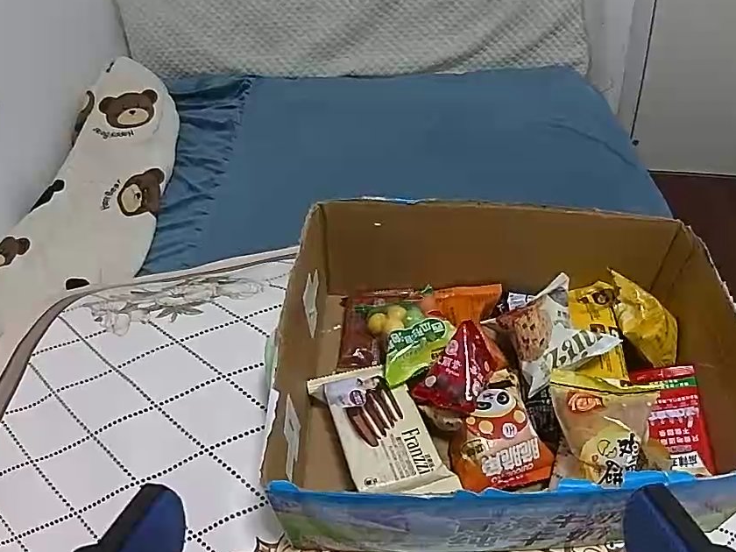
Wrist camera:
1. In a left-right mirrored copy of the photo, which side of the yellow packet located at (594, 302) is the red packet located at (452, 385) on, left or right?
Right
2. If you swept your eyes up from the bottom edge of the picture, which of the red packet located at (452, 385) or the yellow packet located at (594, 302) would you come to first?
The red packet
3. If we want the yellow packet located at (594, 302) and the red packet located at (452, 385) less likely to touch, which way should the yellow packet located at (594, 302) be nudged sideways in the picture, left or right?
Right
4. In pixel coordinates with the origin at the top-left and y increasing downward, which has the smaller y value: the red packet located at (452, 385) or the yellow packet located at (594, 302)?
The yellow packet
